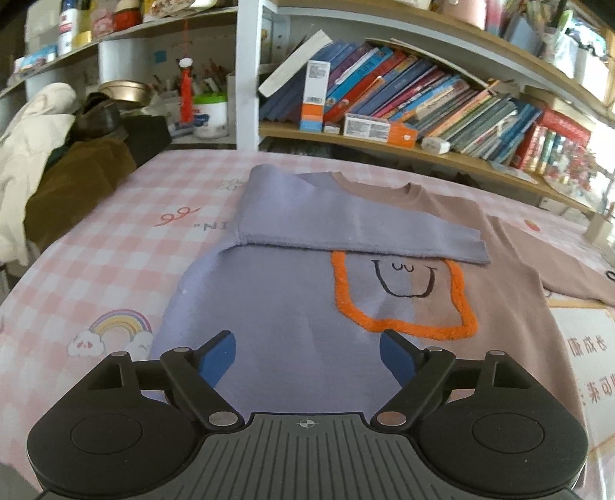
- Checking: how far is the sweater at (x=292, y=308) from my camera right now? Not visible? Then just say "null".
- 22.8 cm
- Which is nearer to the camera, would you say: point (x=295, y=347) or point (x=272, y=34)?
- point (x=295, y=347)
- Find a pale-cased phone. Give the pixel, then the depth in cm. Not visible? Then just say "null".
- null
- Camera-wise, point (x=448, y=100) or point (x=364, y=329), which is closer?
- point (x=364, y=329)
